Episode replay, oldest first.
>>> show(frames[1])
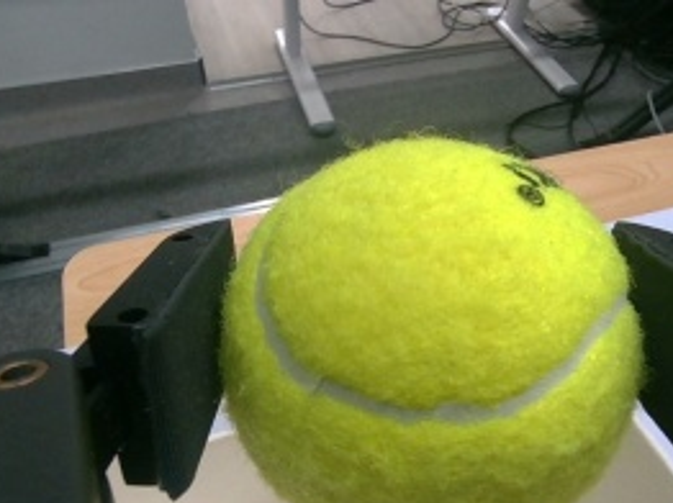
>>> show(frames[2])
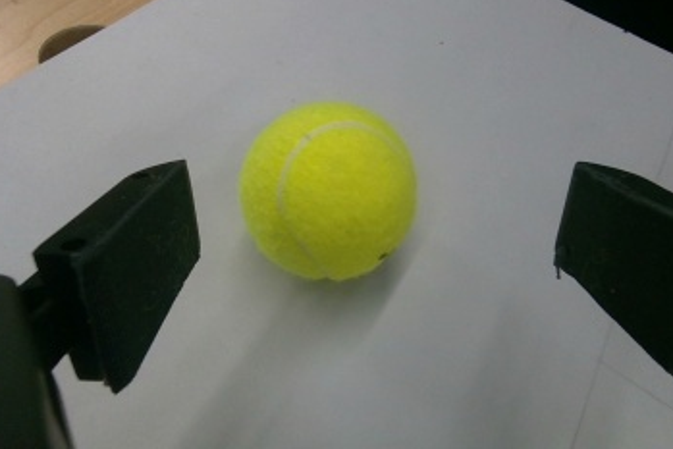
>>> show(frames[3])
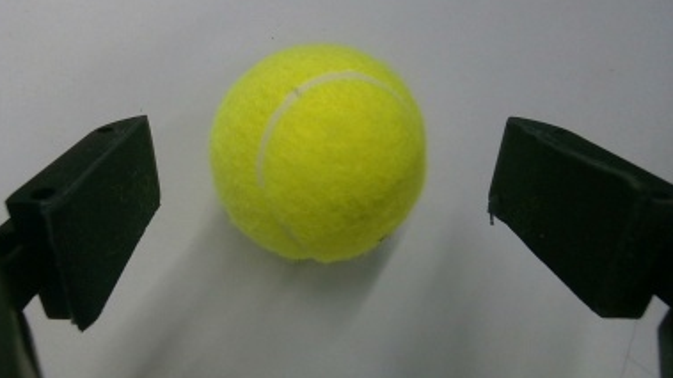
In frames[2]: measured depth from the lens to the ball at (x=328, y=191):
12.8 cm.
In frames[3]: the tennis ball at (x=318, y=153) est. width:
5.9 cm.
